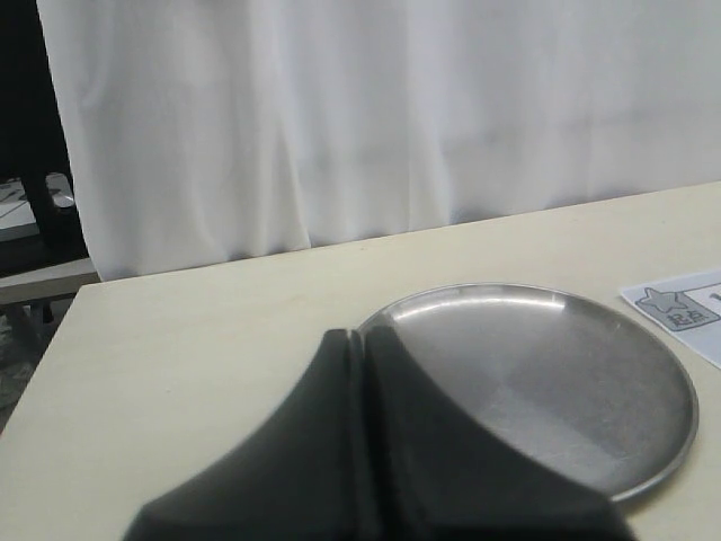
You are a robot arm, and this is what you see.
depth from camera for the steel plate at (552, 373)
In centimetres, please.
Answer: About 42.7 cm.
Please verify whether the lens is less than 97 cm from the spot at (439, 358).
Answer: yes
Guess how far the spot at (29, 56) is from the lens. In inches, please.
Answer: Roughly 24.2 in.
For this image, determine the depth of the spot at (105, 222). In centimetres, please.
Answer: Its depth is about 63.9 cm.
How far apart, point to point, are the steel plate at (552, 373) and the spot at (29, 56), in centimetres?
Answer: My estimate is 62.2 cm.
